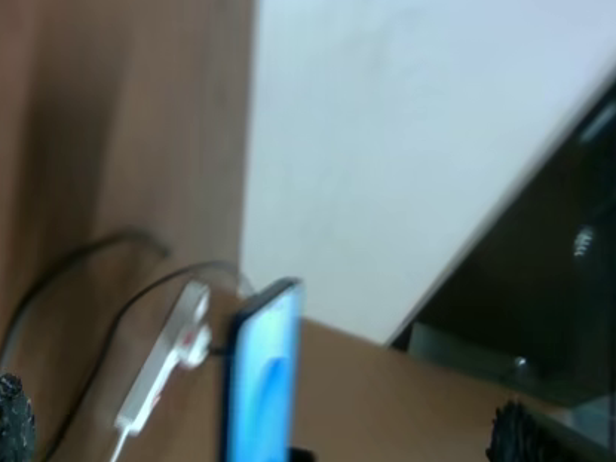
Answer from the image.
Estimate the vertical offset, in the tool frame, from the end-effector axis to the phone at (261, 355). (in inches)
Down by 1.7 in.

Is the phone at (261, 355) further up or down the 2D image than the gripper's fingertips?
Up.

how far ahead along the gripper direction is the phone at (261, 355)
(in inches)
About 3.1 in.

